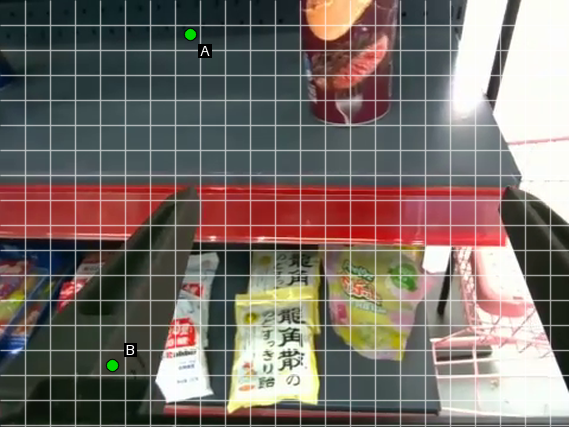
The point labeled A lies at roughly 51.5 cm from the camera.
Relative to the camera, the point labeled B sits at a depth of 7.4 cm.
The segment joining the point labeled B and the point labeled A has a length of 52.0 cm.
